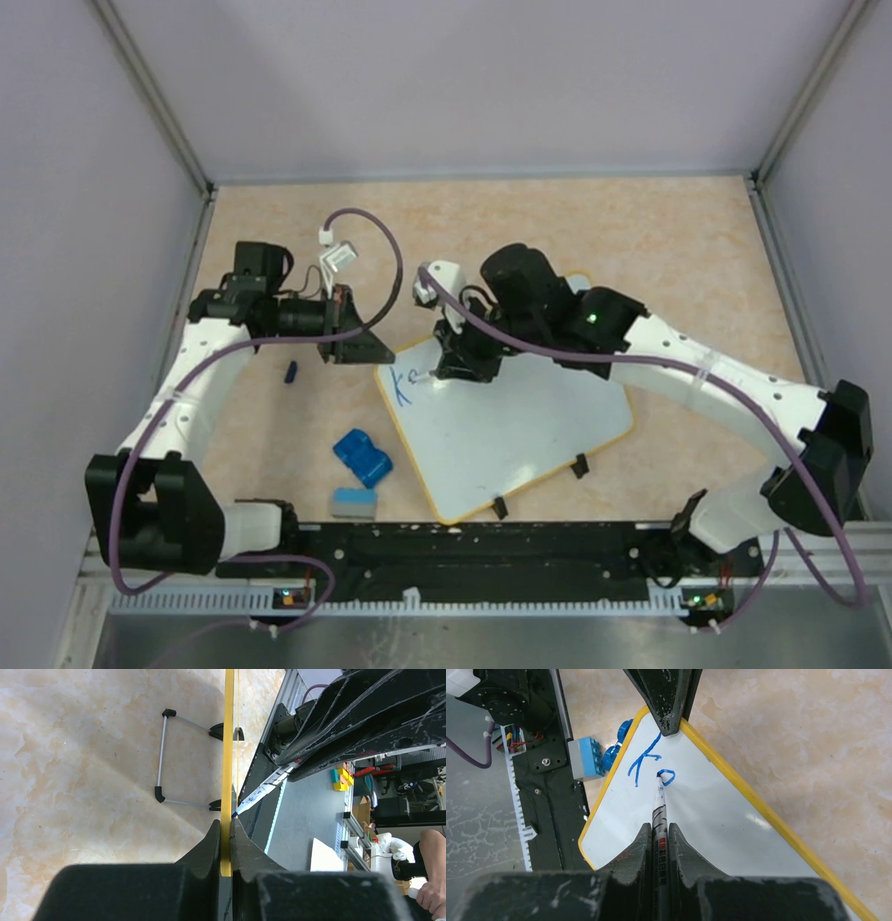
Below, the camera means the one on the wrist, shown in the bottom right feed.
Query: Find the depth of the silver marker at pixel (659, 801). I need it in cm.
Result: 15.9 cm
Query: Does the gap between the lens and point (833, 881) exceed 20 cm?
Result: No
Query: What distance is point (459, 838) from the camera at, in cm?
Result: 40.5 cm
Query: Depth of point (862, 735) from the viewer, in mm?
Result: 344 mm
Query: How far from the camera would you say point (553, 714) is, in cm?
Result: 39.6 cm
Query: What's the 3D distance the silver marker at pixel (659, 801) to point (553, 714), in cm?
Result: 34.2 cm
